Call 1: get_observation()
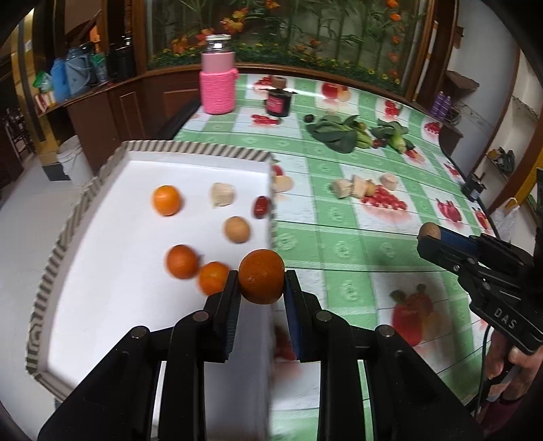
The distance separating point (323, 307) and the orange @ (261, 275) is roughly 4 in.
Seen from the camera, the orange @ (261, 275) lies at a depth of 4 in.
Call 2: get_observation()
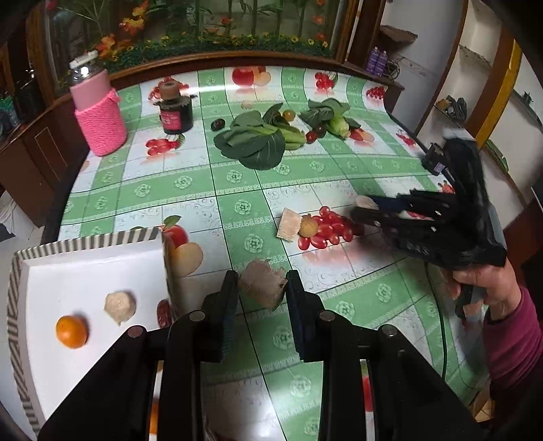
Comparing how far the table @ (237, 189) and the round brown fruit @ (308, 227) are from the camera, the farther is the table.
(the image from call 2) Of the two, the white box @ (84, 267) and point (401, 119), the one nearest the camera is the white box @ (84, 267).
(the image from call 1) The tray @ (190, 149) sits 10 in from the camera.
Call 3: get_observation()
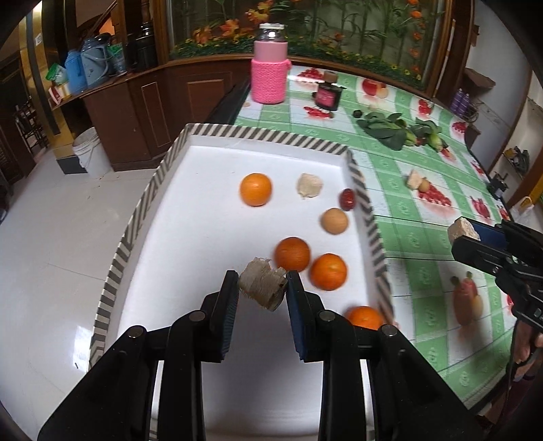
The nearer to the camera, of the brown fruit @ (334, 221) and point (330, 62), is the brown fruit @ (334, 221).
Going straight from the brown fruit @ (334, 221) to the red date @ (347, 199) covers 2 in.
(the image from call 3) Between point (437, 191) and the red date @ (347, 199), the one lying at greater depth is point (437, 191).
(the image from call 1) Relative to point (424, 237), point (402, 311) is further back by 2 in.
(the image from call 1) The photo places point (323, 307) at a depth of 7 in.
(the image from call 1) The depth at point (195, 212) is 9 in.
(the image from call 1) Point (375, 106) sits 19 in from the camera.
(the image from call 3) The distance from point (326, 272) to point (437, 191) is 12 in.
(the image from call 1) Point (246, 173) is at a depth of 11 in.
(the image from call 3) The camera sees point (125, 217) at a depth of 44 in.
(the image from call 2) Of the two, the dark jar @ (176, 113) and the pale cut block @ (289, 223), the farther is the dark jar.
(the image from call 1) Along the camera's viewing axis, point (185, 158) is 11 in out.
